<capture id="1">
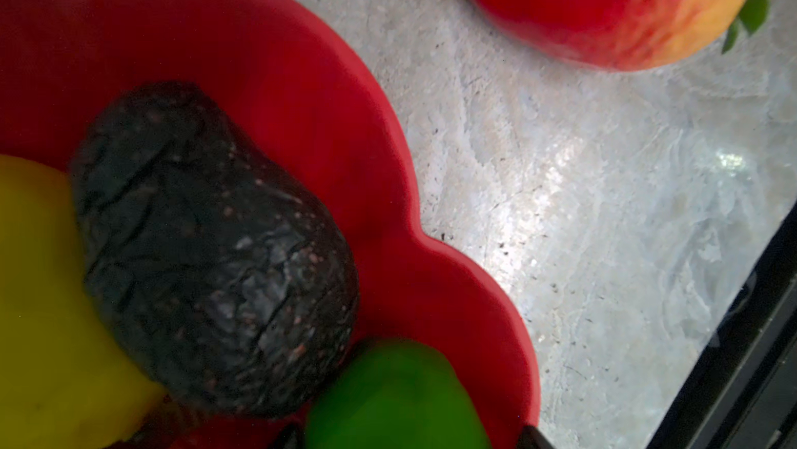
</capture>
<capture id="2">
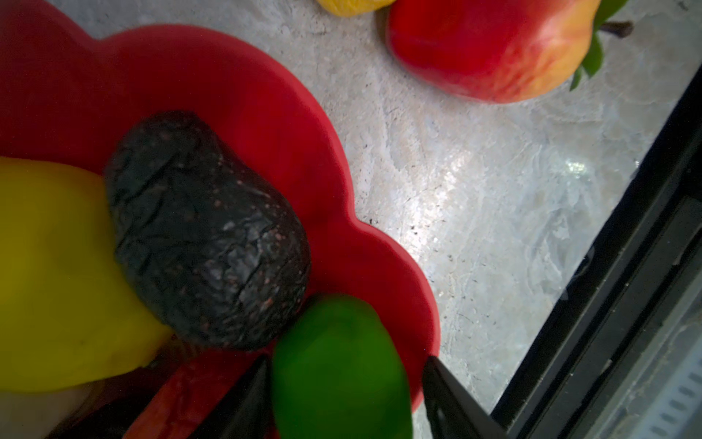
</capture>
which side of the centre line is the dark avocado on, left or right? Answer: Left
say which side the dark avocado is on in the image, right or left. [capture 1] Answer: Left
